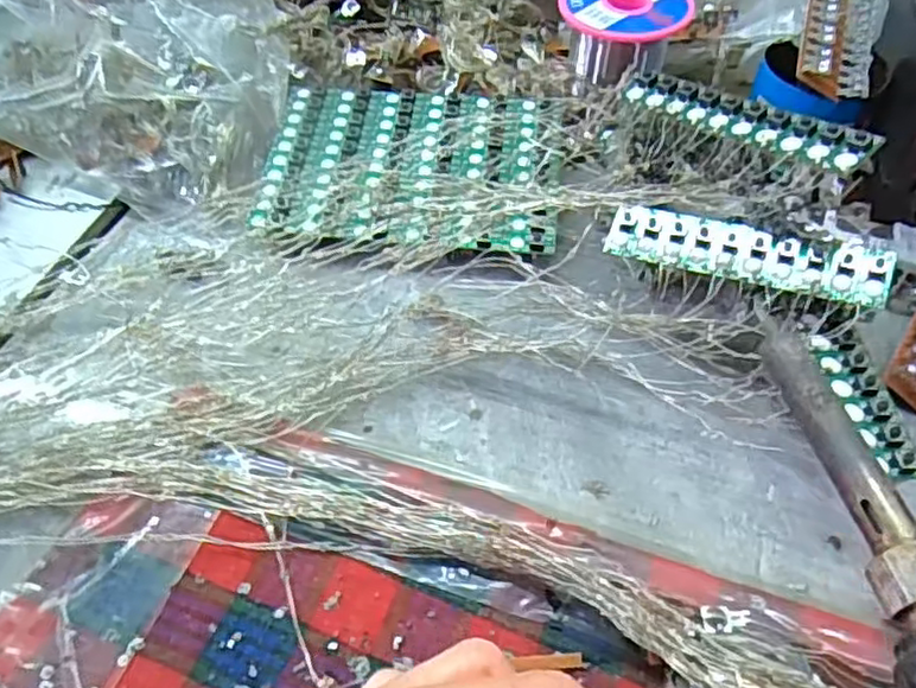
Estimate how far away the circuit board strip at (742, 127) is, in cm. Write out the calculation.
Edge pixels: (627, 88), (871, 157)
Physical span ≈ 8.9 cm
Span in the image = √((871 - 627)² + (157 - 88)²) = 254 px
Focal length ≈ 760 px
Distance = focal length · physical span / span in the image = 760 · 8.9 / 254 = 26.6 cm
